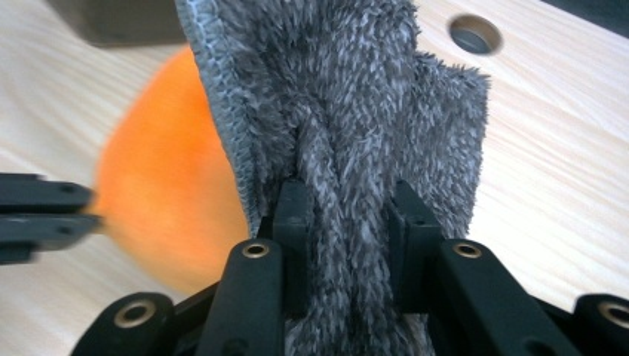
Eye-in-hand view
Find the distance between point column 24, row 36 and point column 386, row 211. [centimetres] Round it.
31 cm
If I'm looking through this camera, how far away is point column 386, row 211? [centimetres] Round it.
9 cm
Is the distance from the camera to the cloth at column 349, row 126 smaller than the distance from the camera to point column 24, row 36? Answer yes or no.
Yes
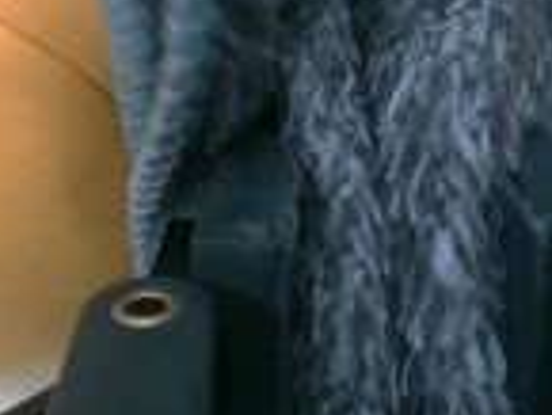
Find the distance between the bunched grey fuzzy cloth at column 416, row 47 and point column 173, row 234. [centimetres] Round it.
3 cm
If I'm looking through this camera, how far away is point column 432, row 317? [centimetres] Round it.
8 cm
